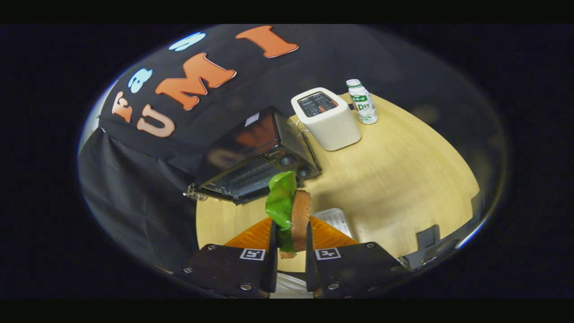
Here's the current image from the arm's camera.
> What distance is the food at (291, 215) from the camera at? Roughly is fine. Answer in a sentence.
From where the picture was taken, the food at (291, 215) is about 5 in away.
> What is the depth value of the small bottle at (362, 102)? Roughly is fine. Answer in a sentence.
The small bottle at (362, 102) sits 13 in from the camera.
> Is it the spot at pixel (398, 173) or the spot at pixel (406, 211) that's closer to the camera? Answer in a sentence.
Comparing how far the spot at pixel (398, 173) and the spot at pixel (406, 211) are from the camera, the nearer is the spot at pixel (406, 211).
> I'd like to know the distance between the desk at (404, 180) and the food at (291, 215). Roughly is fine. Answer in a sentence.
The distance separating the desk at (404, 180) and the food at (291, 215) is roughly 12 in.
